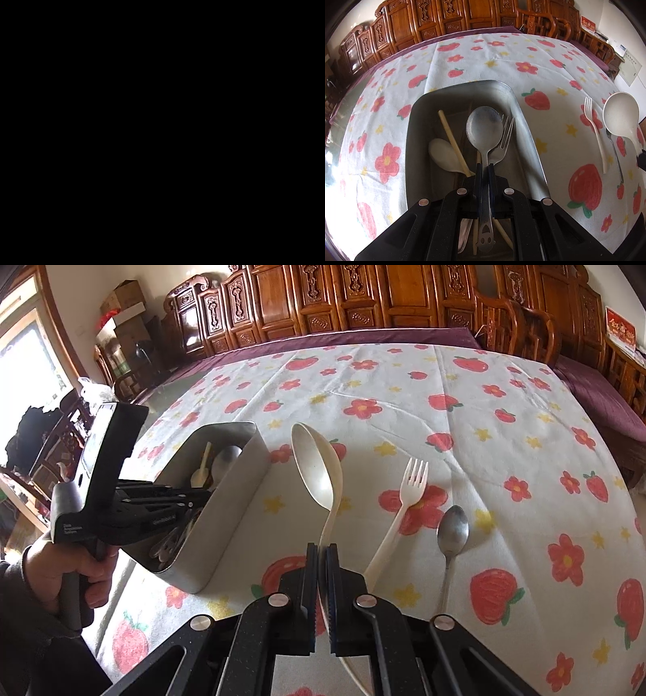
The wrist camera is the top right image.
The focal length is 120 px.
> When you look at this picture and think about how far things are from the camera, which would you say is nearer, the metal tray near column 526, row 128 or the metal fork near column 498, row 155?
The metal tray sits closer.
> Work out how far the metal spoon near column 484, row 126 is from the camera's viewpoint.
133 millimeters or so.
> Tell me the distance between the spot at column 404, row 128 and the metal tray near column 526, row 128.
About 191 millimeters apart.
